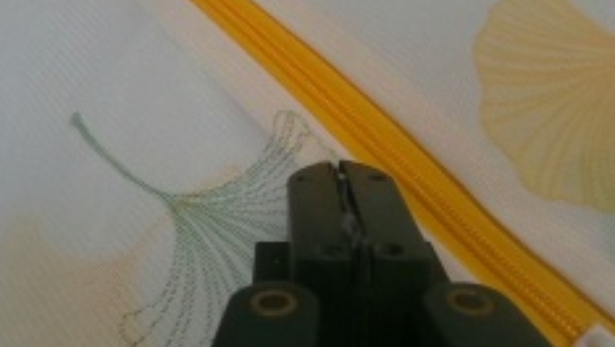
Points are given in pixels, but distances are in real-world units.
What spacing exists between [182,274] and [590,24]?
97mm

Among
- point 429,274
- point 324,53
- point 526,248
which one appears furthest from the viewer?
point 324,53

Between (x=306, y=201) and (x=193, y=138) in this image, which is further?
(x=193, y=138)

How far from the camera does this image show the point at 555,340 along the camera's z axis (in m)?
0.10

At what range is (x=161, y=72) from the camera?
0.416ft

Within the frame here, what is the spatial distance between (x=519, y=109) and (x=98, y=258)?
0.09 m

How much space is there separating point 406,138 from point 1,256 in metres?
0.09

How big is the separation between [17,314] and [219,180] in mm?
47

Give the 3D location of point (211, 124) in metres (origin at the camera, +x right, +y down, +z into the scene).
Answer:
(-0.020, -0.010, 0.120)

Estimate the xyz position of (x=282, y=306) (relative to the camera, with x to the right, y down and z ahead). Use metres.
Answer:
(-0.003, 0.016, 0.069)

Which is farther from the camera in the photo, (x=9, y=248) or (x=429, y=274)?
(x=9, y=248)

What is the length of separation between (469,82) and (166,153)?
6.4 centimetres

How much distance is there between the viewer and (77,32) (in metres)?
0.13

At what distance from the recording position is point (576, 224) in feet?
0.34

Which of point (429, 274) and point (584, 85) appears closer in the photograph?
point (429, 274)

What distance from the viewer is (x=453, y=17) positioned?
12.5cm

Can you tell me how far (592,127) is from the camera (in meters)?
0.11

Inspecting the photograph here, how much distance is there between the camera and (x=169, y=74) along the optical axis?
0.13 metres

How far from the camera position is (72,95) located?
127mm

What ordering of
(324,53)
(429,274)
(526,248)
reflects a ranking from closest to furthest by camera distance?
(429,274) < (526,248) < (324,53)

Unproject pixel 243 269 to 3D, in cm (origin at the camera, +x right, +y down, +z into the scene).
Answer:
(-1.2, 1.8, 10.6)

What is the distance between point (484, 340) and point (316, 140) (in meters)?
0.06

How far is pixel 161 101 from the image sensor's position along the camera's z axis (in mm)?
124
